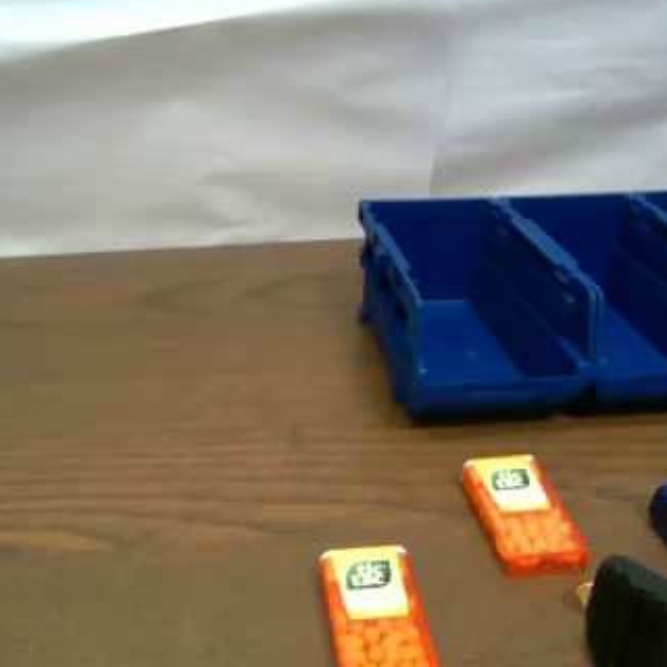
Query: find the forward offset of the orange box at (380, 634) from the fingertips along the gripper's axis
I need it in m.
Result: 0.118 meters
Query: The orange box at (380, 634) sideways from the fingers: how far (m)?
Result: 0.044 meters right
